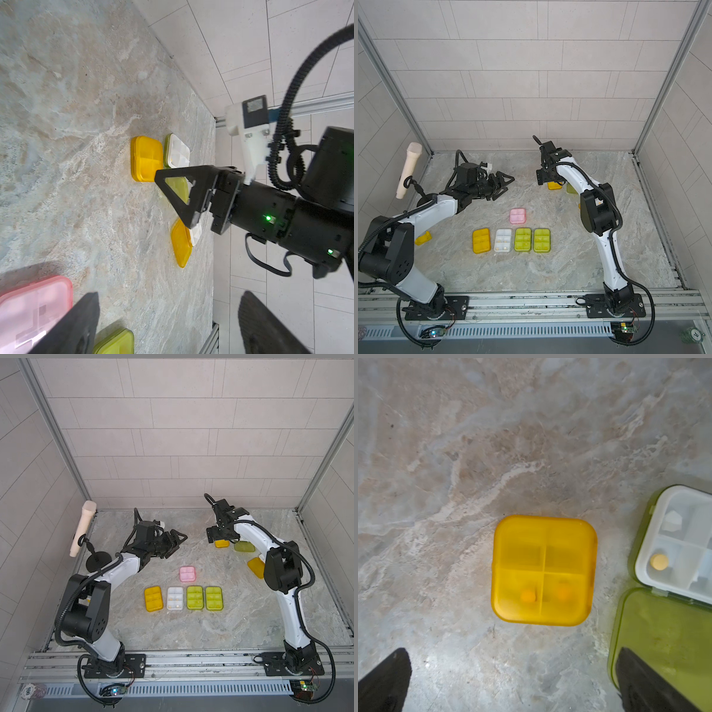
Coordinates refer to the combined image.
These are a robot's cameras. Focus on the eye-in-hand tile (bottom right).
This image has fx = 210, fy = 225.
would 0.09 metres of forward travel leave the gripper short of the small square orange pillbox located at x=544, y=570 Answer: nope
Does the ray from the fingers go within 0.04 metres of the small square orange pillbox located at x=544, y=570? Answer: yep
